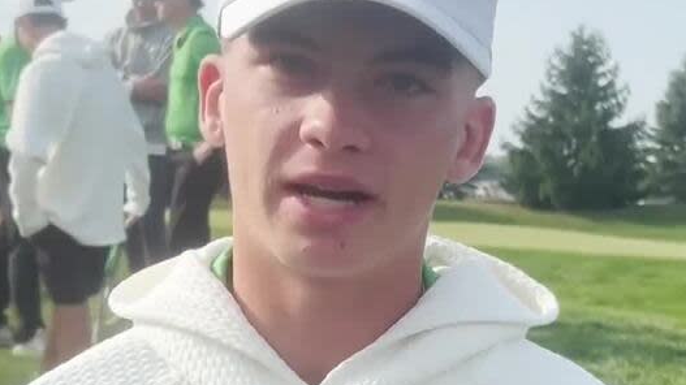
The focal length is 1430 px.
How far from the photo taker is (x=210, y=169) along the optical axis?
26.6 ft

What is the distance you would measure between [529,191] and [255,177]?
48218mm

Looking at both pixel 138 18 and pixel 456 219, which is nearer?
pixel 138 18

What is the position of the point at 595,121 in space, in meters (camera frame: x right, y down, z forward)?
(8.99, -2.52, 50.73)

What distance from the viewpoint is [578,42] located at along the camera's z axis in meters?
55.1

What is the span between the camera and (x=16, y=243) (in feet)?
28.1

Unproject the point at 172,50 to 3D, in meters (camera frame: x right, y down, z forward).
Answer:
(-1.07, -0.89, 9.08)

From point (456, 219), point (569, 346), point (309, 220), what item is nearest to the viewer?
point (309, 220)

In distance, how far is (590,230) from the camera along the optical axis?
3742cm

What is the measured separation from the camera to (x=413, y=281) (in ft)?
6.04

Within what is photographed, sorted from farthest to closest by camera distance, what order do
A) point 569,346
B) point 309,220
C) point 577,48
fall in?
point 577,48
point 569,346
point 309,220

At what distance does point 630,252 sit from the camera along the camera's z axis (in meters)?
26.4

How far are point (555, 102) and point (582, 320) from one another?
4275 centimetres

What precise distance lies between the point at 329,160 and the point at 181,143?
22.8 ft

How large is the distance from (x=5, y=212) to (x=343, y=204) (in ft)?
24.9

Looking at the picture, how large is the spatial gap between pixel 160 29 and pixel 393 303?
7.46 meters

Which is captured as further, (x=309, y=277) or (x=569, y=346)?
(x=569, y=346)

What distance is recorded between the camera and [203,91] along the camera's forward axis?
6.30ft

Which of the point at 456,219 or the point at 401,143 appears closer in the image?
the point at 401,143

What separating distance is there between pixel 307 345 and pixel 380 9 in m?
0.44

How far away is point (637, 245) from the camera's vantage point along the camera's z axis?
30.1 m

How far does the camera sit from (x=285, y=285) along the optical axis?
70.6 inches

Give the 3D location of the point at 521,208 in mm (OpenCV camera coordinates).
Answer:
(5987, 546, 47773)
